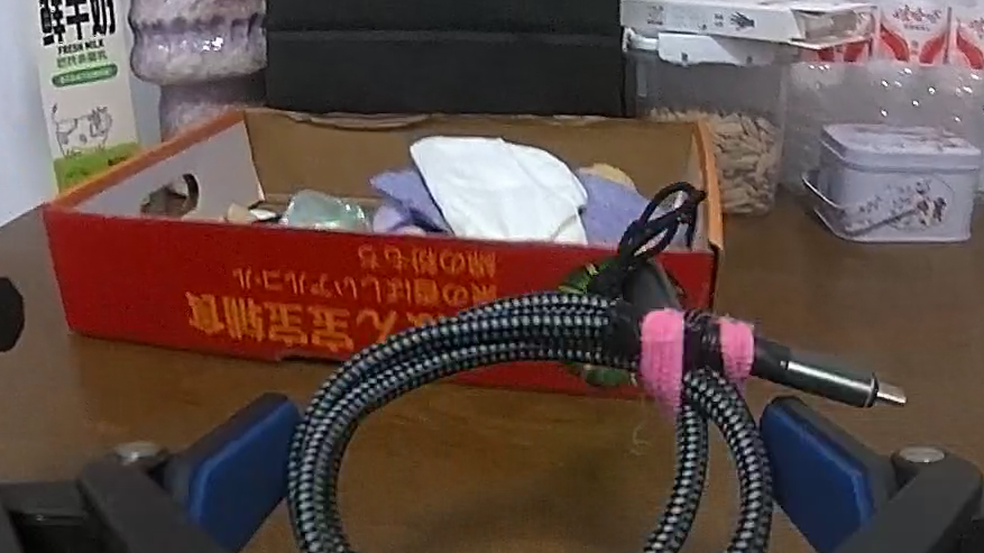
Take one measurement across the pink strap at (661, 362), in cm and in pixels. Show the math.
Actual size ≈ 1.8 cm
Opposite edges: (659, 403), (664, 308)
Size in the image = √((664 - 659)² + (403 - 308)²) = 95 px
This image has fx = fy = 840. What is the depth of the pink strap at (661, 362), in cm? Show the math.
Depth = focal length × actual size / size in the image = 840 × 1.8 / 95 = 15.9 cm
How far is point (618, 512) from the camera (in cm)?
27.9
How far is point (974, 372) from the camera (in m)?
0.357
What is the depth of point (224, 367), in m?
0.368
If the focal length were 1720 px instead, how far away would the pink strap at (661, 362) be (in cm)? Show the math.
Depth = focal length × actual size / size in the image = 1720 × 1.8 / 95 = 32.6 cm
